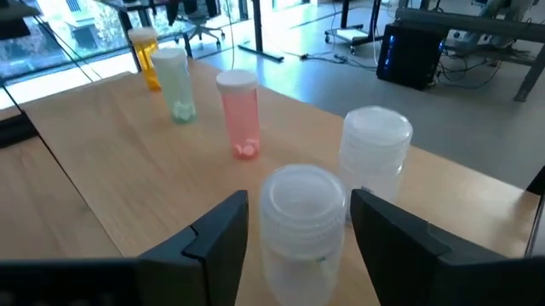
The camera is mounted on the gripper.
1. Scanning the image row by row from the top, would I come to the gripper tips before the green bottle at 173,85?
no
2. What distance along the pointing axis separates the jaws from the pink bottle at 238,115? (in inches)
3.4
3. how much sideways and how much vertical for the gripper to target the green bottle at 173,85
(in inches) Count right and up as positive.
[-3.8, +1.1]
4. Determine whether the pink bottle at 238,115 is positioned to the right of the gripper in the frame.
no
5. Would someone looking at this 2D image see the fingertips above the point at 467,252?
yes
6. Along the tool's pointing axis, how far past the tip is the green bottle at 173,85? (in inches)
5.3
